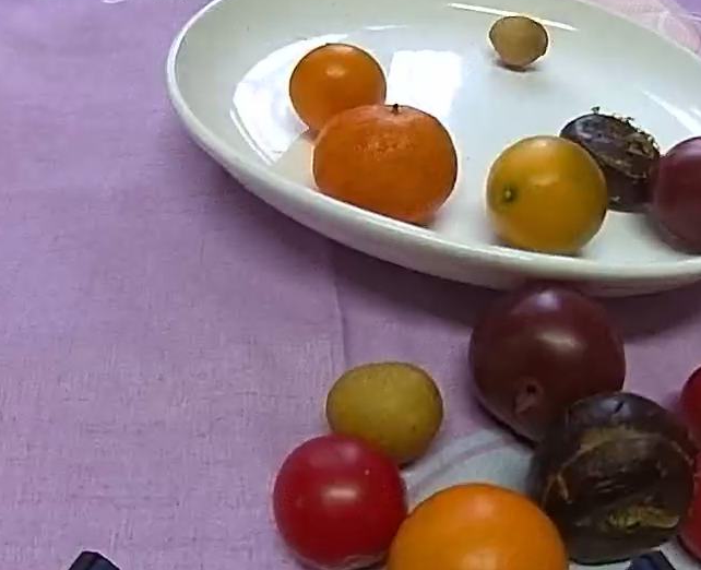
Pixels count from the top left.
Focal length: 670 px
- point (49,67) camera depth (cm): 30
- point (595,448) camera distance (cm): 13
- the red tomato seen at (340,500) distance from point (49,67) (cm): 27
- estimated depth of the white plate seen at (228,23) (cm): 28
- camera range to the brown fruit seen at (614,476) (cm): 13
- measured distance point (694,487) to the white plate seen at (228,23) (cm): 26
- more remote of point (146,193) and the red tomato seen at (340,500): point (146,193)
